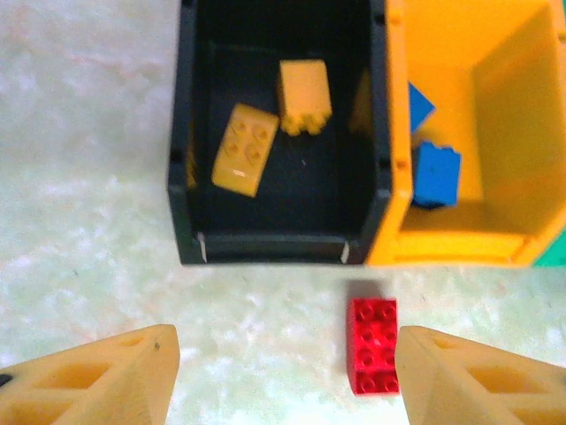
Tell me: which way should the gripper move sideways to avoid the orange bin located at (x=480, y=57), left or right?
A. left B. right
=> A.
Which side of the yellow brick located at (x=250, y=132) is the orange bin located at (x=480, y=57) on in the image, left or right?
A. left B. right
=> B.
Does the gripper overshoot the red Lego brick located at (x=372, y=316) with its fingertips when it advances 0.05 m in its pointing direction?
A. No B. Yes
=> A.
